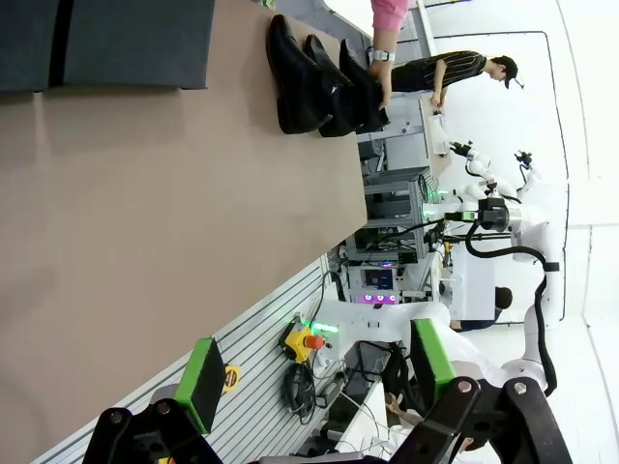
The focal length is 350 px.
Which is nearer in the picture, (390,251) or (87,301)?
(87,301)

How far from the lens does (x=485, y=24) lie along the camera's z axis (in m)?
2.942

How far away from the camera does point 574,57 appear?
256.0 centimetres

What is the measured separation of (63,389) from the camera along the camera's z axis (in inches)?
12.03

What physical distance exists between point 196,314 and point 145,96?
32.5 centimetres

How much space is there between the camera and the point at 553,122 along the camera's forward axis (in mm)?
2890

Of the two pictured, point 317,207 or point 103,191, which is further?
point 317,207

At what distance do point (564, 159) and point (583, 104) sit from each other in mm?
655

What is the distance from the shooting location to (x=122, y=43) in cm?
30.9

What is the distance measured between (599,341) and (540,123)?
240.4cm

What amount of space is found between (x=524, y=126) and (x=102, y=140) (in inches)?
149.94

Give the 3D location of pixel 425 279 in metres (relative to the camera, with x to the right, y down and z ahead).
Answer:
(0.885, 0.323, 2.581)

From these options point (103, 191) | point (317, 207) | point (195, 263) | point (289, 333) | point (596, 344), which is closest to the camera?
point (103, 191)

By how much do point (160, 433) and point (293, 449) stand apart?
1.041 m

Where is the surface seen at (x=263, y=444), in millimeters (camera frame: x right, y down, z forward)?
(-123, 557, 833)

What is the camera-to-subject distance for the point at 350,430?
101.3 cm

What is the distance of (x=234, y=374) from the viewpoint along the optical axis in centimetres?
72.7

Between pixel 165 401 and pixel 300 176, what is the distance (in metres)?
0.703

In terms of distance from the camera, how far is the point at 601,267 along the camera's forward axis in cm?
298.4

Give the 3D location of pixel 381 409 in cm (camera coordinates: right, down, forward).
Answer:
(29.1, 69.1, 128.4)

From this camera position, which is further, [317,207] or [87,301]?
[317,207]

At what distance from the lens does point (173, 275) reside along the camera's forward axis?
0.468 meters

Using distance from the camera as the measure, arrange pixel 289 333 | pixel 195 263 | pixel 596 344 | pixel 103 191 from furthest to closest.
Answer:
pixel 596 344 → pixel 289 333 → pixel 195 263 → pixel 103 191
